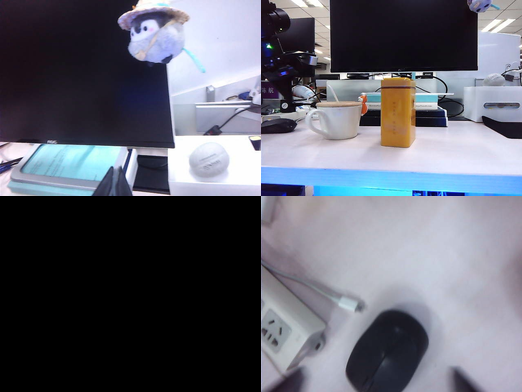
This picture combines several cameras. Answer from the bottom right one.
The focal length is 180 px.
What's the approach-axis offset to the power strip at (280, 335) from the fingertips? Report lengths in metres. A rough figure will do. 0.08 m more.
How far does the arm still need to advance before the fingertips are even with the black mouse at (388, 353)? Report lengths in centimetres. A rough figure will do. Estimated 5 cm.
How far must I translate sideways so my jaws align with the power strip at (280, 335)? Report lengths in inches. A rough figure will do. It's 4 in to the left.
